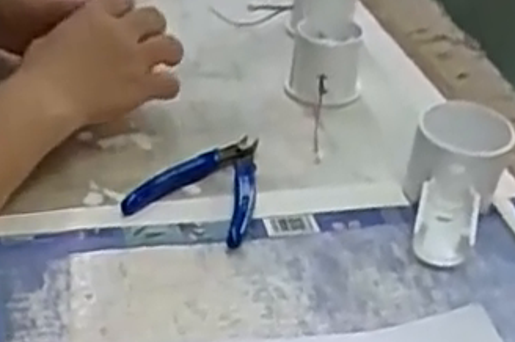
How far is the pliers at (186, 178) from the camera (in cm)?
62.5
